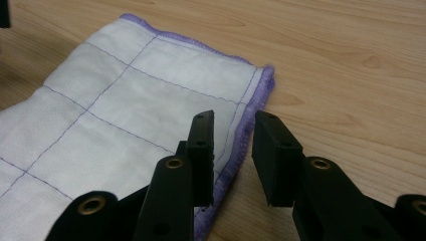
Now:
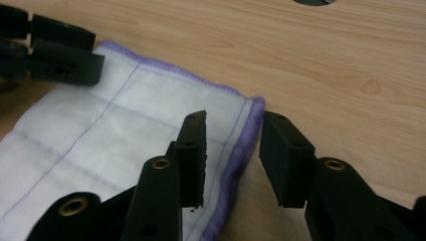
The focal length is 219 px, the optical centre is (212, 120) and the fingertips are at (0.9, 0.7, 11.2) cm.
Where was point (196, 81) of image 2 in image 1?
[210, 52]
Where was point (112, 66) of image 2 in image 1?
[130, 34]
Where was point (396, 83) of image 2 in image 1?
[395, 60]
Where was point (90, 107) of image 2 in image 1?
[111, 68]
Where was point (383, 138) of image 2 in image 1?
[381, 105]
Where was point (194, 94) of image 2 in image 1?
[209, 62]
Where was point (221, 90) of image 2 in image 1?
[234, 60]
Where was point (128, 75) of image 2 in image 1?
[145, 43]
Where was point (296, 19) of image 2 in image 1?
[304, 3]
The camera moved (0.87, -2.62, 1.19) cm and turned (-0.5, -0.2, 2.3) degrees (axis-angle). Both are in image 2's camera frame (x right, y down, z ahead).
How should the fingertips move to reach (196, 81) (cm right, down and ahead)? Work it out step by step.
In image 1: (210, 52)
Lens distortion: small
Corrected for the turn = (210, 52) rotated by (0.5, 0.2, -2.3) degrees = (208, 50)
Disparity in y = 50 - 81 = -31 px
Pixels from centre = 50 - 120 = -70 px
Depth = (focal length · move down - pixels from centre · move ahead) / disparity = (219 · (-2.62) - (-70) · 1.19) / (-31) = (-573.78 - (-83.3)) / (-31) = -490.48 / (-31) = 15.8 cm
Right of the camera = (x - centre x) · depth / focal length = (196 - 212) · 15.8 / 219 = -1.2 cm
Down from the camera = (y - centre y) · depth / focal length = (81 - 120) · 15.8 / 219 = -2.8 cm
Offset = (right, down, depth) - fingertips = (-1.2, -2.8, 15.8) - (0.9, 0.7, 11.2) = (-2.1, -3.5, 4.6) cm
Between the fingers? no
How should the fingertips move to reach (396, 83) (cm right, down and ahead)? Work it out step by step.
In image 1: (395, 60)
Lens distortion: small
Corrected for the turn = (395, 60) rotated by (0.5, 0.2, -2.3) degrees = (394, 50)
Disparity in y = 50 - 83 = -33 px
Pixels from centre = 50 - 120 = -70 px
Depth = (focal length · move down - pixels from centre · move ahead) / disparity = (219 · (-2.62) - (-70) · 1.19) / (-33) = (-573.78 - (-83.3)) / (-33) = -490.48 / (-33) = 14.9 cm
Right of the camera = (x - centre x) · depth / focal length = (396 - 212) · 14.9 / 219 = 12.5 cm
Down from the camera = (y - centre y) · depth / focal length = (83 - 120) · 14.9 / 219 = -2.5 cm
Offset = (right, down, depth) - fingertips = (12.5, -2.5, 14.9) - (0.9, 0.7, 11.2) = (11.6, -3.2, 3.7) cm
Between the fingers? no
